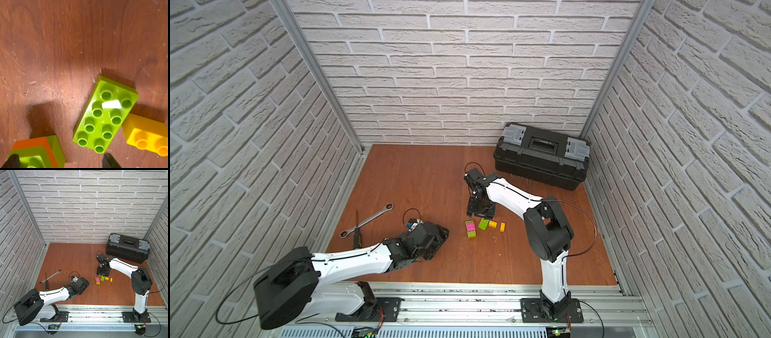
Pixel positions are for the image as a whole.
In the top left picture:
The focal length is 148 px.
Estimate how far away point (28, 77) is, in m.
0.13
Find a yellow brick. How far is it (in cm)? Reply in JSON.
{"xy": [149, 134], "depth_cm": 11.2}
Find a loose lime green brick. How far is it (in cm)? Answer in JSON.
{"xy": [105, 113], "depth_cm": 11.9}
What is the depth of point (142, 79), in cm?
11.7
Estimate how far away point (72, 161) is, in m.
0.16
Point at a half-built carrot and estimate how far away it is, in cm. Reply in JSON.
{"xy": [38, 150], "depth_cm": 11.9}
